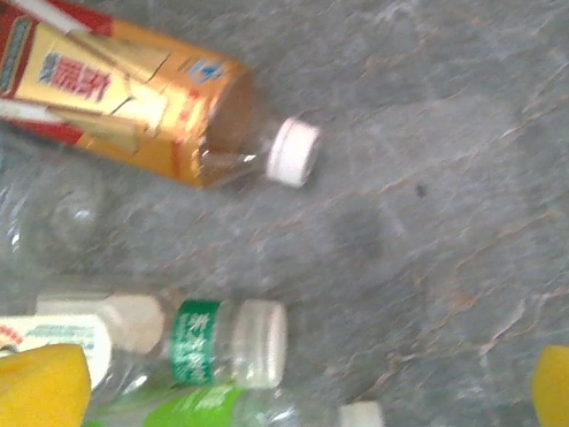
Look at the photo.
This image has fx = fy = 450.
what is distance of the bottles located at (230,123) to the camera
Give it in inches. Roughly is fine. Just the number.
8
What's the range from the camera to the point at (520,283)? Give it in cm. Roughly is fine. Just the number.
23
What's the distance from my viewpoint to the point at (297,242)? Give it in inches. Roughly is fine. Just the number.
10
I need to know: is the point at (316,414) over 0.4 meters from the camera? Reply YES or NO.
NO
